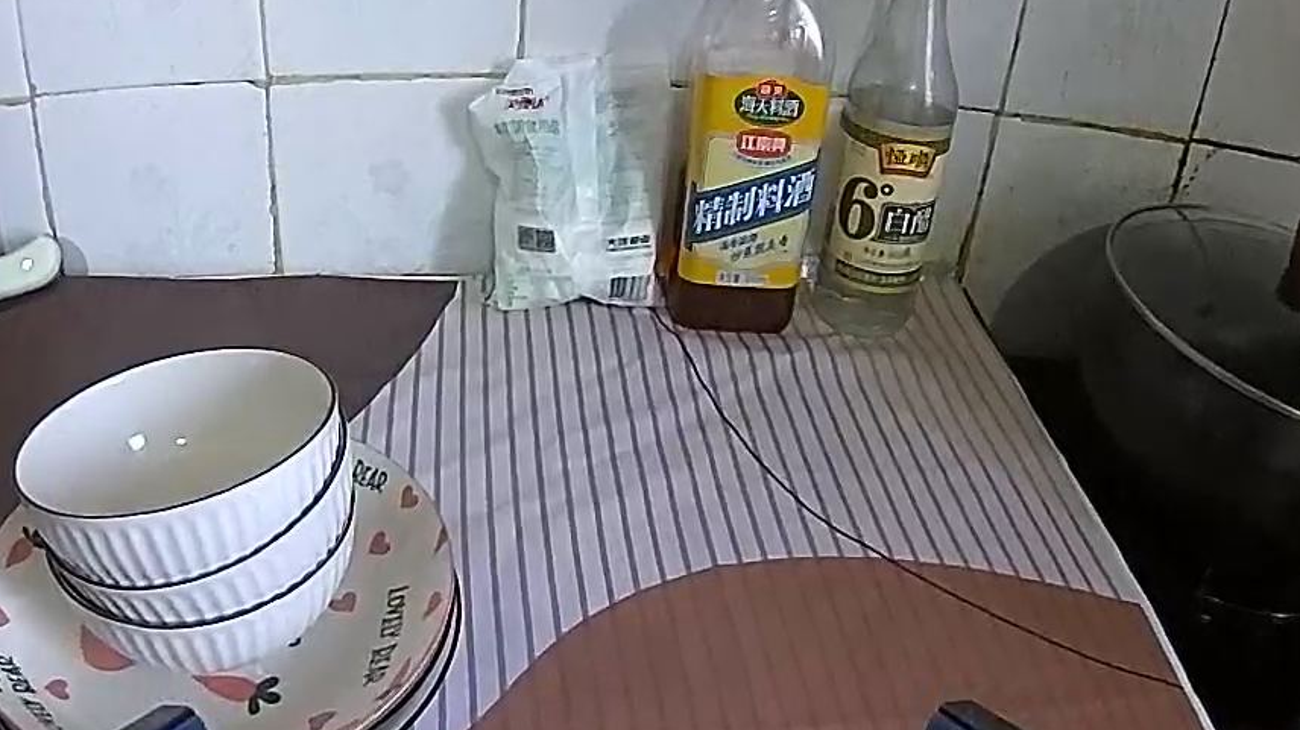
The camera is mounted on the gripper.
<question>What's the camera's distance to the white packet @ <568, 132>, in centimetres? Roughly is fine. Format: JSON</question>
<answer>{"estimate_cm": 62}</answer>
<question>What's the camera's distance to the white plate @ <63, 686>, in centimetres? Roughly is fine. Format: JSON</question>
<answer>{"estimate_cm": 40}</answer>
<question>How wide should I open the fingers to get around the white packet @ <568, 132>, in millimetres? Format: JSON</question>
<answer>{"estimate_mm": 95}</answer>
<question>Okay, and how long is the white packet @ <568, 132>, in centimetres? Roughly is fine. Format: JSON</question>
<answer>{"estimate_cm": 14}</answer>
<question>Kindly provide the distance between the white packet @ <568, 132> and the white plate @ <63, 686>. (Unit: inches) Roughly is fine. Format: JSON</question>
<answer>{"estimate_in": 16}</answer>
